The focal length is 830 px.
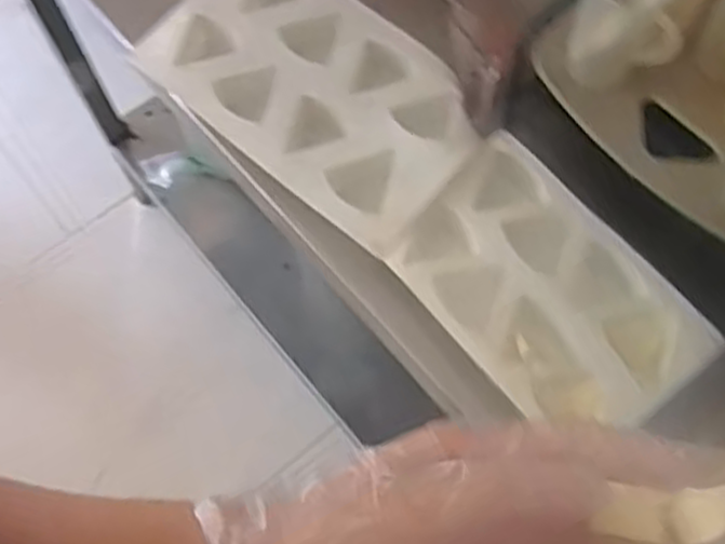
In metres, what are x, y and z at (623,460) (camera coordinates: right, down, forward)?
(0.087, 0.062, 0.274)

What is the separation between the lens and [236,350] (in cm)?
147.4

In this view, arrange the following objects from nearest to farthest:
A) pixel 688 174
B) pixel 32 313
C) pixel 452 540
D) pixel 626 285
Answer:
pixel 452 540 → pixel 688 174 → pixel 626 285 → pixel 32 313

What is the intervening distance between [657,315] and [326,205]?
0.248m

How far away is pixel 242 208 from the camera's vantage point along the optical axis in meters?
1.329

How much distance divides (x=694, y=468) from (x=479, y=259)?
34.3cm

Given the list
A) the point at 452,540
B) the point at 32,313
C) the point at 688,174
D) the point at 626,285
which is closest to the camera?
the point at 452,540

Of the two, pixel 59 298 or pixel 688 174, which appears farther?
pixel 59 298

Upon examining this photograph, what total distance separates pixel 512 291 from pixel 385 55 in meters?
0.228

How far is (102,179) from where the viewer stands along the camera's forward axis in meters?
1.533

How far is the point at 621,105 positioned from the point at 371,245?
195 millimetres

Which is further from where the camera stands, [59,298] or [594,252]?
[59,298]

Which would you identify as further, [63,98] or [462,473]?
[63,98]

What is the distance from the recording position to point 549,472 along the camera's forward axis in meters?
0.262

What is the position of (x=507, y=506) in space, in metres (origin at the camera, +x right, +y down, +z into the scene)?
(0.045, 0.073, 0.257)

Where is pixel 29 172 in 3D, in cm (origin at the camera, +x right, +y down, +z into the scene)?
(-61.8, -18.6, 156.9)

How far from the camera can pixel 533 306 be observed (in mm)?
588

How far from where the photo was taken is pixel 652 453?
0.888 feet

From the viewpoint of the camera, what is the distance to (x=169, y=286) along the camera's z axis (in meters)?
1.504

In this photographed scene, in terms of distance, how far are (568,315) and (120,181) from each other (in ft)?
3.706

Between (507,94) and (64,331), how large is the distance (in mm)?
1045

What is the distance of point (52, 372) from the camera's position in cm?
142.8

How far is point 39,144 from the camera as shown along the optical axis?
1562 mm
